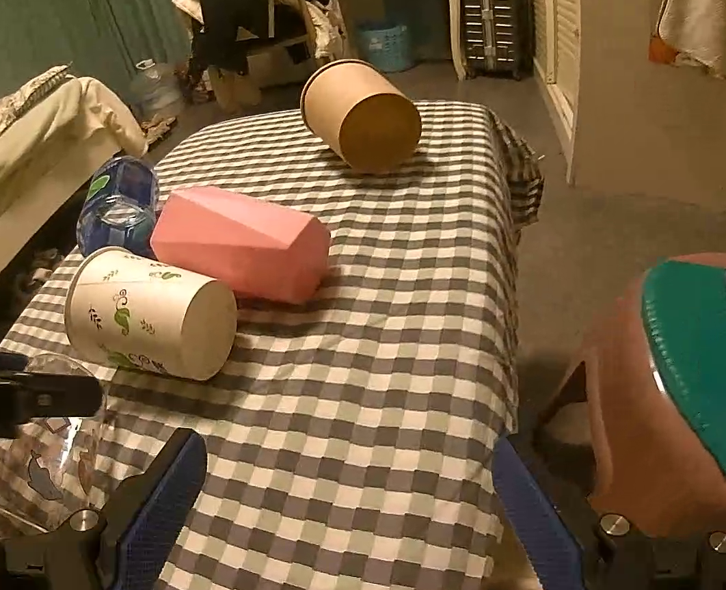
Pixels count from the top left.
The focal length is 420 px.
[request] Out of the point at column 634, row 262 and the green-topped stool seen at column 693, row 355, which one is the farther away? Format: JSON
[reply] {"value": "point at column 634, row 262"}
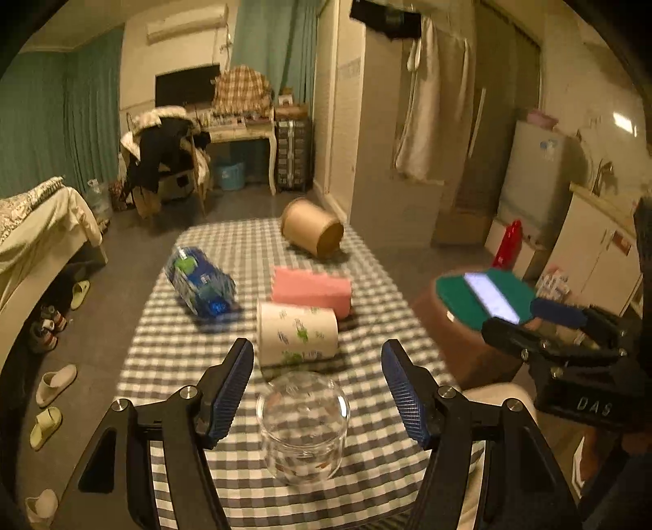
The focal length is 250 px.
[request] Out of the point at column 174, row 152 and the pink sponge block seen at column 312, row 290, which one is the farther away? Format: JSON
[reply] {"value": "point at column 174, row 152"}
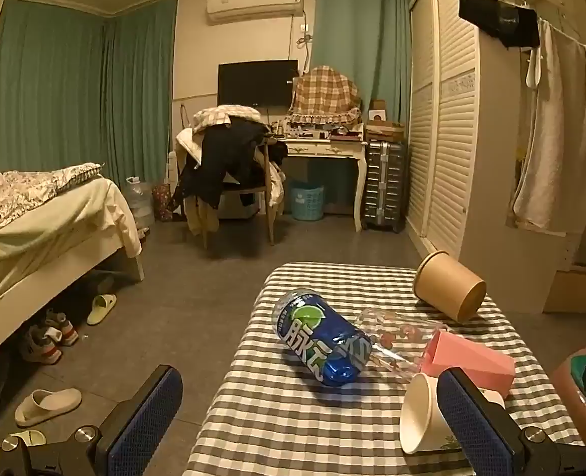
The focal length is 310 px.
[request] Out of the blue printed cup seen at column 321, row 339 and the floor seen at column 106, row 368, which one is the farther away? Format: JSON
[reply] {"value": "floor"}
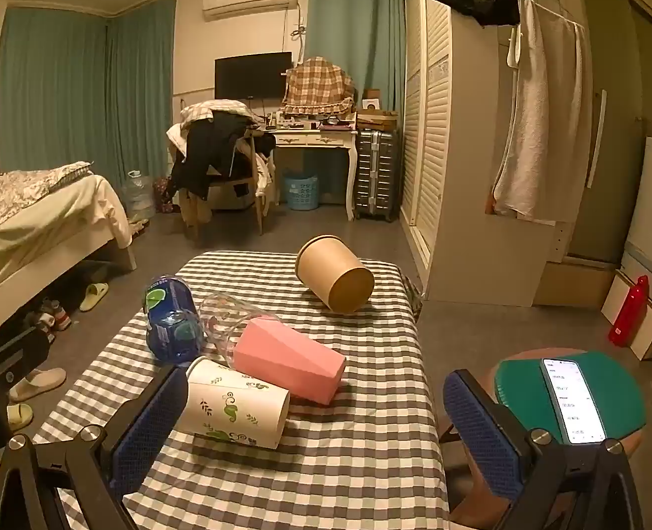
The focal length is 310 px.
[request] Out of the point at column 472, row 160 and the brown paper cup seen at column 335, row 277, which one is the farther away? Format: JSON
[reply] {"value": "point at column 472, row 160"}
